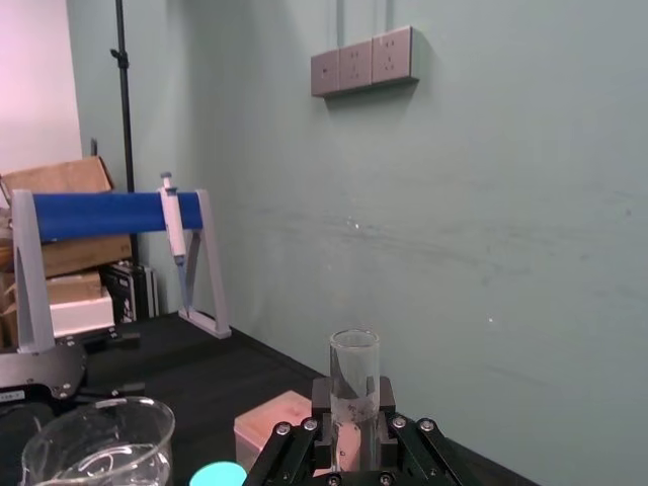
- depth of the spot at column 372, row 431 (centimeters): 14.7
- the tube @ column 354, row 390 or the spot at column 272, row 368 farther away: spot at column 272, row 368
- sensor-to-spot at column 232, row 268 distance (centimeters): 132.0
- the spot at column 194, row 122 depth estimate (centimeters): 138.2
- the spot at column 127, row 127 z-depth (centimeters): 109.1
